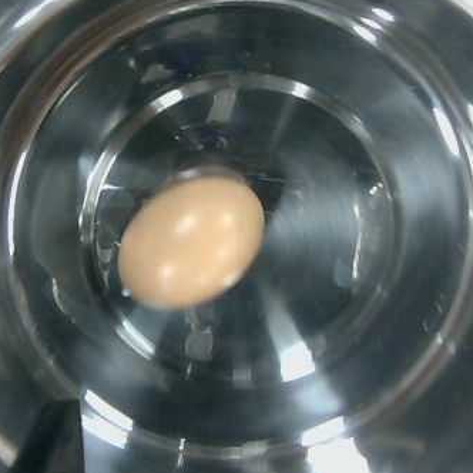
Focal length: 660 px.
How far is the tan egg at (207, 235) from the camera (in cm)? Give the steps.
Actual size ≈ 5.8 cm
Endpoints: (119, 269), (263, 215)
Apparent size = √((263 - 119)² + (269 - 215)²) = 154 px
Depth = focal length · actual size / apparent size = 660 · 5.8 / 154 = 24.9 cm
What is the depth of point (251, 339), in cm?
28.0
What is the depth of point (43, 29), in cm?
18.2
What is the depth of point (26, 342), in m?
0.241
